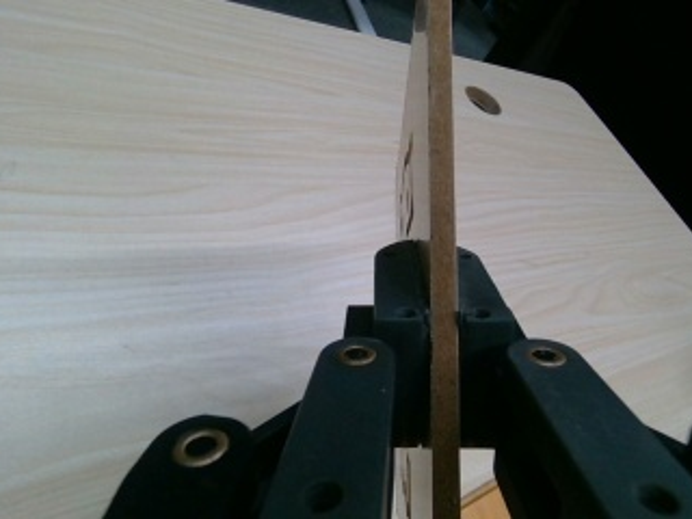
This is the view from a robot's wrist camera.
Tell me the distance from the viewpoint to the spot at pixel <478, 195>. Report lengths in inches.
roughly 16.5 inches

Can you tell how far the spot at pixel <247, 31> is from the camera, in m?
roughly 0.419 metres

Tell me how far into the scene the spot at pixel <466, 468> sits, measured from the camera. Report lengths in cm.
roughly 25.7 centimetres

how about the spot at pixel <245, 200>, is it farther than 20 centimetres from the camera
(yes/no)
yes

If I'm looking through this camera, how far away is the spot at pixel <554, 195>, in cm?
roughly 47.7 centimetres

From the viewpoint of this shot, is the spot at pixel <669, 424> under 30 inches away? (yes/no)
yes

